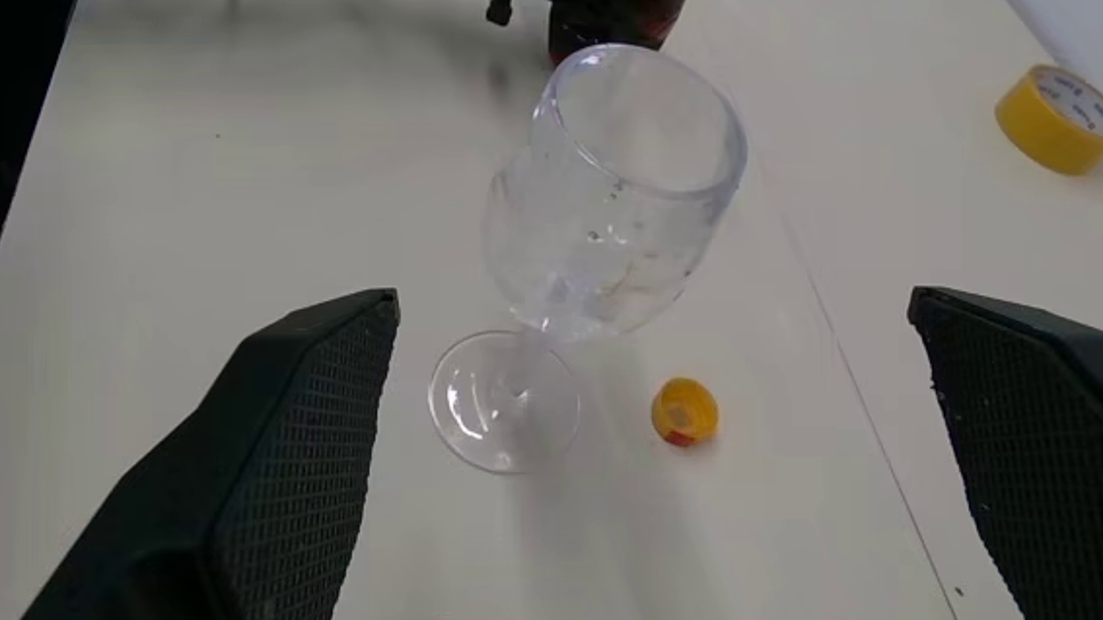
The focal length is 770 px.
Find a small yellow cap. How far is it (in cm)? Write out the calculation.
Location: (683, 409)
Edge pixels: (685, 378), (685, 446)
Span in the image = 446 - 378 = 68 px
Actual span: about 3.1 cm
Depth = focal length * actual span / span in the image = 770 * 3.1 / 68 = 35.1 cm
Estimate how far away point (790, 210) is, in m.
0.47
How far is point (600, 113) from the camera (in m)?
0.24
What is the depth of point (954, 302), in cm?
9.5
